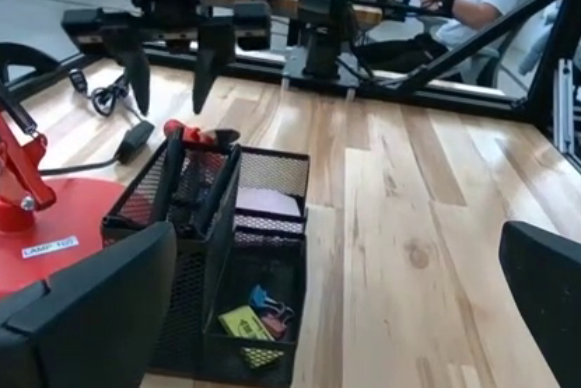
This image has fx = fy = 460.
Distance from the claw tips to the organizer located at column 252, row 363 is estimated at 18.5 centimeters.
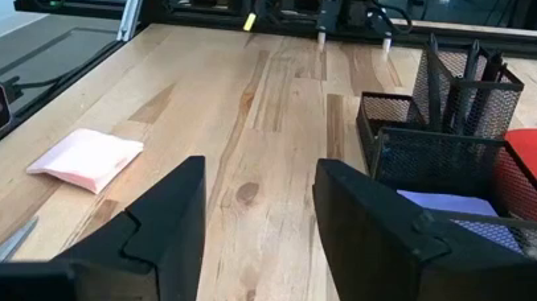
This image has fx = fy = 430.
Distance from the claw tips to the scissors located at column 27, row 229 is estimated at 26.6 centimeters.
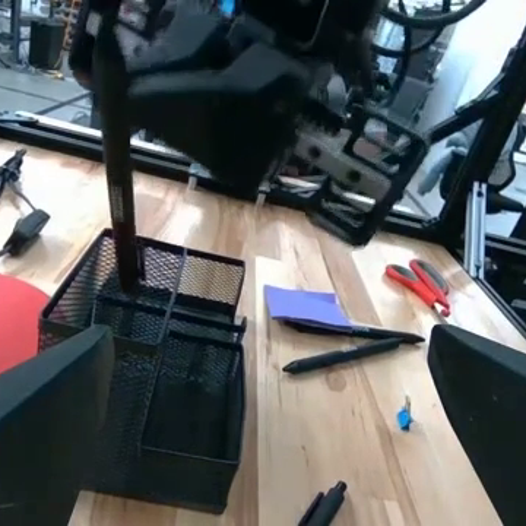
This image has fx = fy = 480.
Distance from the claw tips to the organizer located at column 165, row 458 is estimated at 15.5 centimeters.
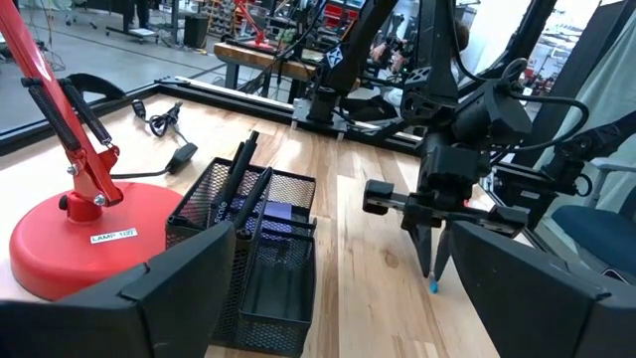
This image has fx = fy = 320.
Distance from the claw tips to the organizer located at column 263, row 323 is estimated at 14.9 centimeters.
